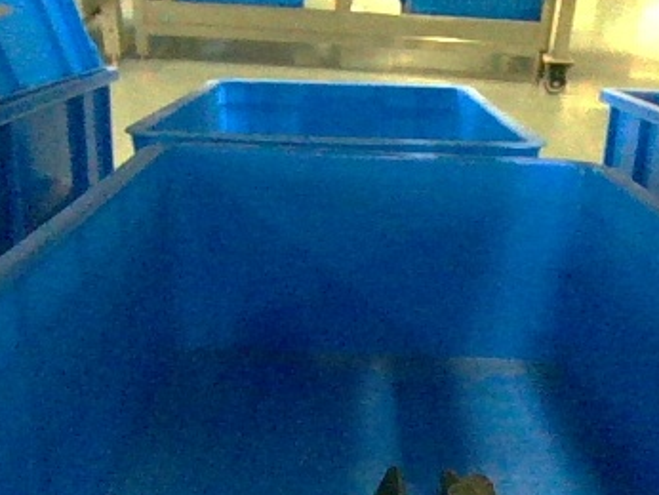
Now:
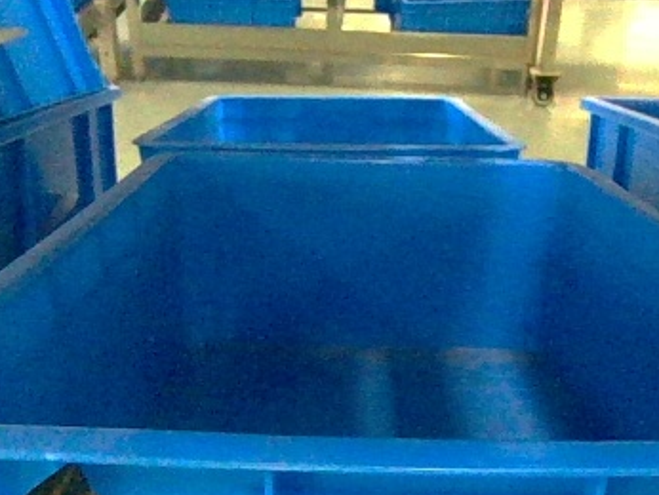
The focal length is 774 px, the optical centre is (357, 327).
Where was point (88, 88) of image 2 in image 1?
[84, 69]
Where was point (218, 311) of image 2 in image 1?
[213, 313]
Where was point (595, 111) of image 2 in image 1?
[615, 104]
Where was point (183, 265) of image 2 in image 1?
[177, 264]
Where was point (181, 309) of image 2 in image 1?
[174, 311]
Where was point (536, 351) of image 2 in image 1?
[550, 363]
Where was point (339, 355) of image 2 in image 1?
[342, 362]
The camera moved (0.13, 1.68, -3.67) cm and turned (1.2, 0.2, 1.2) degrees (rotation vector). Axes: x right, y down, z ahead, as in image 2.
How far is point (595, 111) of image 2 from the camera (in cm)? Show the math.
Same point in image 1: (615, 104)
Lens distortion: small
Corrected for the turn = (615, 104) rotated by (-1.2, -0.2, -1.2) degrees = (606, 116)
Parallax in x = 606 - 595 = 11 px
Pixels from centre = 606 - 357 = 249 px
Depth = (focal length × move right - pixels from centre × move ahead) / parallax = (774 × 0.13 - 249 × (-3.67)) / 11 = (100.62 - (-913.83)) / 11 = 1014.45 / 11 = 92.2 cm
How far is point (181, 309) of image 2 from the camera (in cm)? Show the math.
Same point in image 1: (174, 311)
Lens distortion: small
Corrected for the turn = (174, 311) rotated by (-1.2, -0.2, -1.2) degrees = (171, 331)
Parallax in y = 331 - 309 = 22 px
Pixels from centre = 331 - 327 = 4 px
Depth = (focal length × move down - pixels from centre × move ahead) / parallax = (774 × 1.68 - 4 × (-3.67)) / 22 = (1300.32 - (-14.68)) / 22 = 1315 / 22 = 59.8 cm
